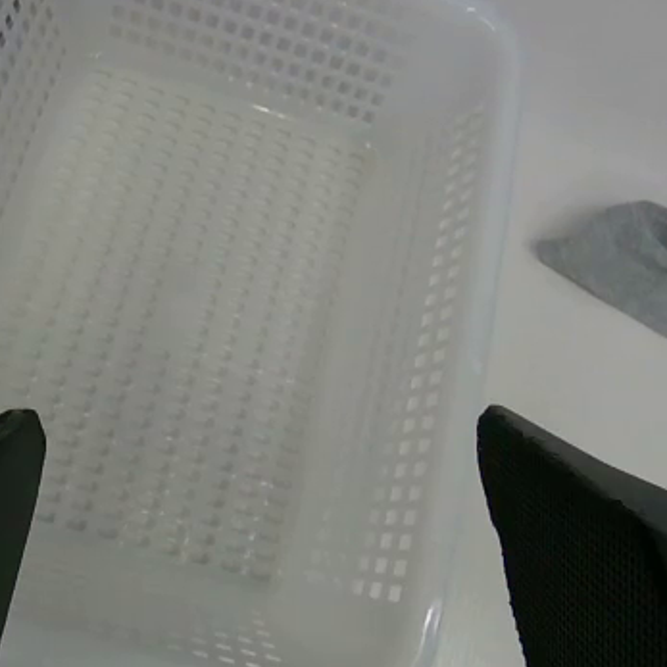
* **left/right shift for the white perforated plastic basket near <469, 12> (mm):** right 108
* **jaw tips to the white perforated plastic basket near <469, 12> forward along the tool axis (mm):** 283
